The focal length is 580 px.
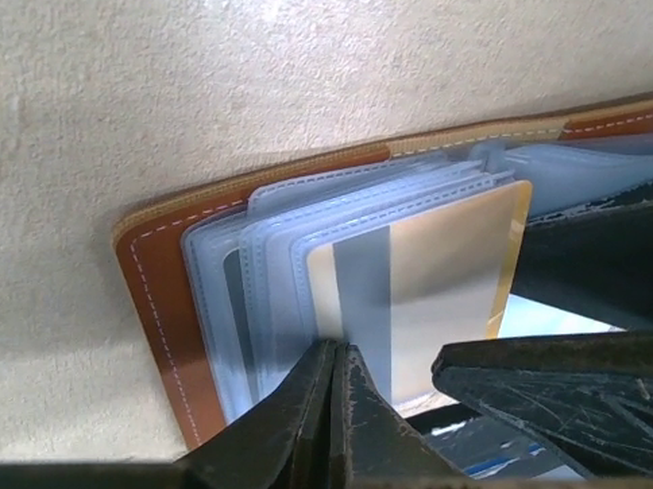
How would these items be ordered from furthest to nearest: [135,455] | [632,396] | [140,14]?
[135,455] → [632,396] → [140,14]

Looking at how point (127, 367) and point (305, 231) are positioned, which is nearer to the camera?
point (305, 231)

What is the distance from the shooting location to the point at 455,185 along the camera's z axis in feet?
0.41

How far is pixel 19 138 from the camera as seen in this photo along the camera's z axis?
9.3cm

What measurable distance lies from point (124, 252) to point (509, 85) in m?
0.09

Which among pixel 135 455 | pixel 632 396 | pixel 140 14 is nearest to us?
pixel 140 14

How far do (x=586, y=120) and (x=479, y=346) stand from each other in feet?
0.20

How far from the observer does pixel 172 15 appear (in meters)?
0.09

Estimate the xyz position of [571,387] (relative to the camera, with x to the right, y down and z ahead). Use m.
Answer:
(0.051, 0.030, 0.116)

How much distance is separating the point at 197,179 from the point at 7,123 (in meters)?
0.03

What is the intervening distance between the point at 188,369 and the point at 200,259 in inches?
1.41

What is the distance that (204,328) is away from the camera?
12.8 centimetres

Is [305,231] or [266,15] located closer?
[266,15]

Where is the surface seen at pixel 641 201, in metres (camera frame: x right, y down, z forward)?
(0.076, -0.010, 0.135)

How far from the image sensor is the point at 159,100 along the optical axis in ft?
0.32

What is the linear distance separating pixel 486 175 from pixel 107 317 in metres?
0.09

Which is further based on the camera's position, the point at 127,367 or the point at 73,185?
the point at 127,367

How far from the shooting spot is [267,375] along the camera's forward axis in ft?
0.47

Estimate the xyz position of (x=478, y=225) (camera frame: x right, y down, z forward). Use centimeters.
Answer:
(3.6, -0.4, 13.4)

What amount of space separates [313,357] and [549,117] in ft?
0.26

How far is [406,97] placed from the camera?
116 mm

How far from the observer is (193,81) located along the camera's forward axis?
0.10 meters

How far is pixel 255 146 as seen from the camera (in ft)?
0.36
